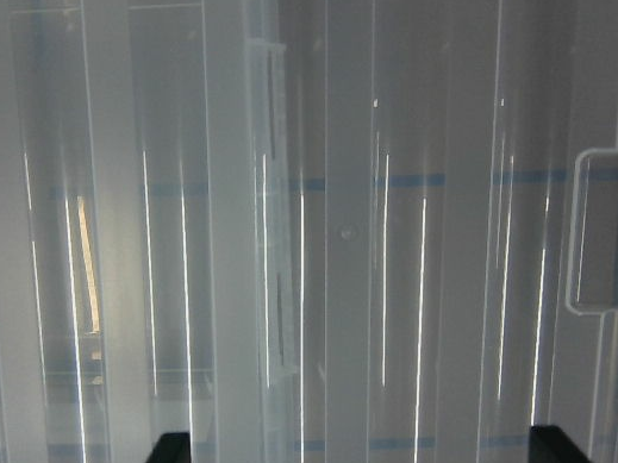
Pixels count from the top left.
Query: Figure out whether the surface at (394, 285) or the surface at (158, 461) is nearer the camera. Use a full sentence.
Result: Of the surface at (394, 285) and the surface at (158, 461), the one nearer the lens is the surface at (158, 461).
Query: How far into the scene is the surface at (18, 116), counting from the camera (inches)? Roughly is fine. Use a full sentence.
Result: The range from the camera to the surface at (18, 116) is 12 in.
Query: What depth would a depth sensor at the camera report for the surface at (105, 280) (inches)? Roughly is fine. Use a full sentence.
Result: The surface at (105, 280) sits 12 in from the camera.
Query: How far off is the surface at (323, 176) from whoever took this picture (inches)? Roughly is fine. Use a full sentence.
Result: The distance from the camera to the surface at (323, 176) is 12 in.
Query: Find out if the surface at (239, 220) is farther than 6 in from the camera
Result: yes
Query: What distance is the surface at (468, 349) from the camera at (inches)? Roughly is fine. Use a full sentence.
Result: Looking through the camera, the surface at (468, 349) is about 12 in away.
Query: What's the spatial distance between the surface at (323, 176) and the surface at (105, 280) (inches)? Roughly is fine. Use a full sentence.
Result: Measured in 3D, the distance from the surface at (323, 176) to the surface at (105, 280) is 5 in.
